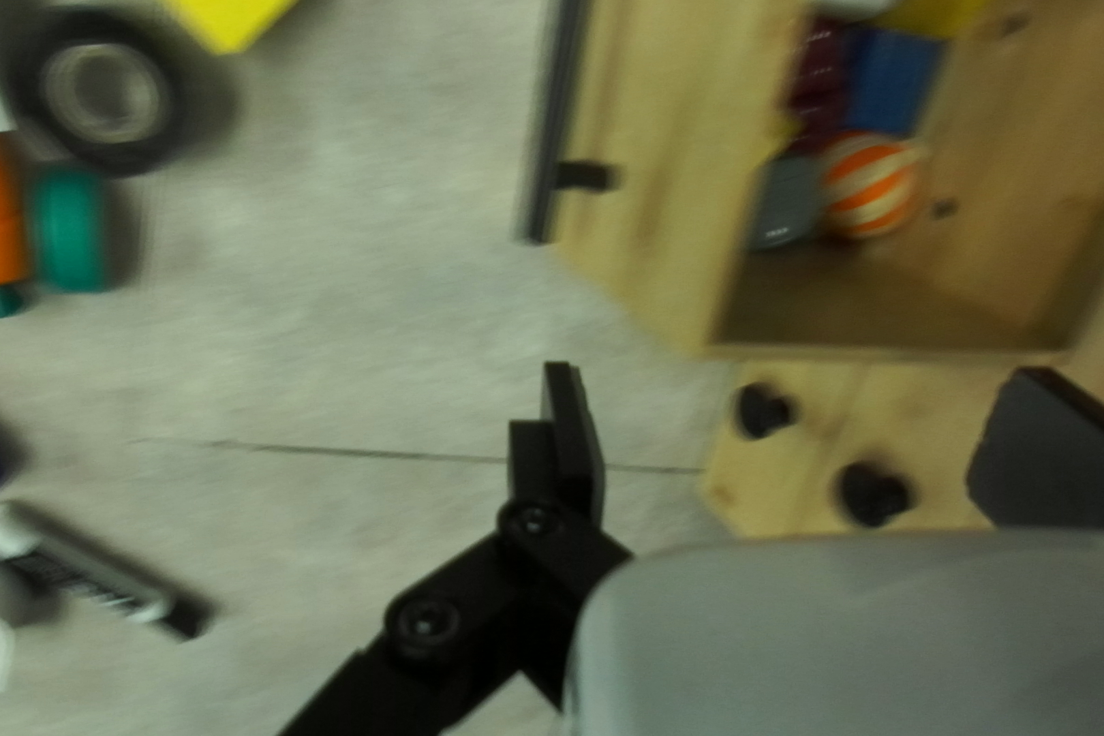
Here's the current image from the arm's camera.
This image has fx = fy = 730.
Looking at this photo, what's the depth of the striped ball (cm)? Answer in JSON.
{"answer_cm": 33}
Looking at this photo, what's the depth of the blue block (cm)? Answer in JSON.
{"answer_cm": 32}
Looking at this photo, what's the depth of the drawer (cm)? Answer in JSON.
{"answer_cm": 25}
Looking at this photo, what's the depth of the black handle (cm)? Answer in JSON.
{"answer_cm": 25}
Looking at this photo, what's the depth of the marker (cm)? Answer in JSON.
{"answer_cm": 35}
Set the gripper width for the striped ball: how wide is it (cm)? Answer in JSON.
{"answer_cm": 4}
